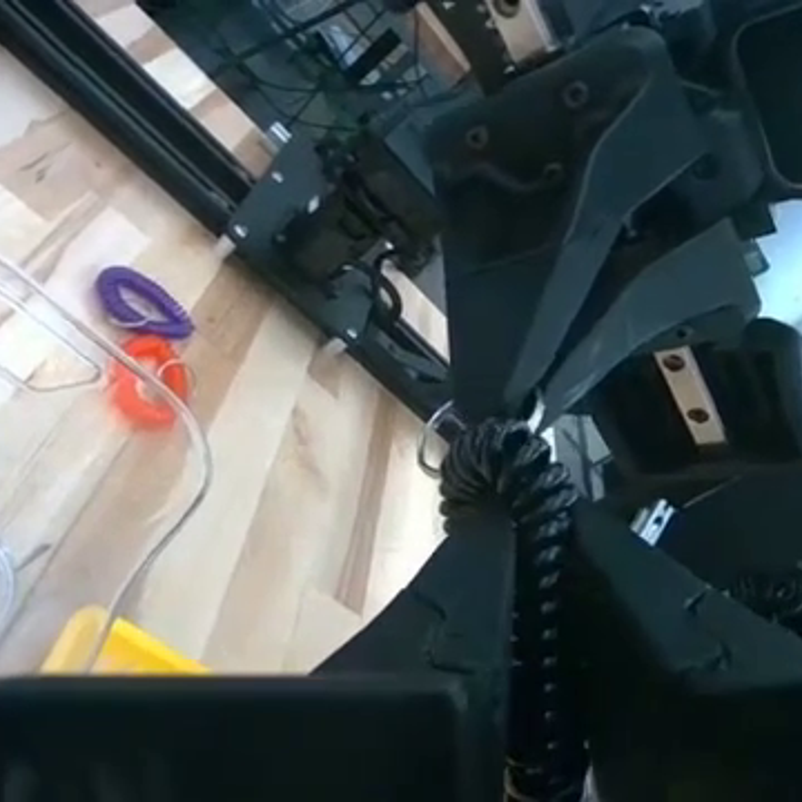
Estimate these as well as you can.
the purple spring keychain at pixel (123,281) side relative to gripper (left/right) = Left.
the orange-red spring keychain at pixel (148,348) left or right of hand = Left.
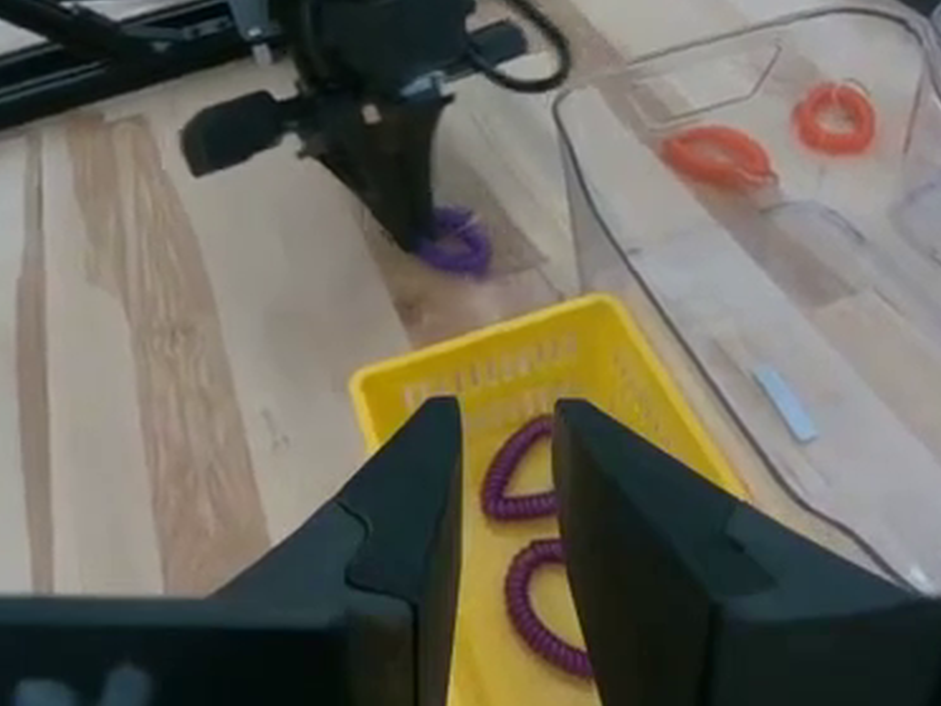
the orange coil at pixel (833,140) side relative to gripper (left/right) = Right.
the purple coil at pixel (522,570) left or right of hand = Right.
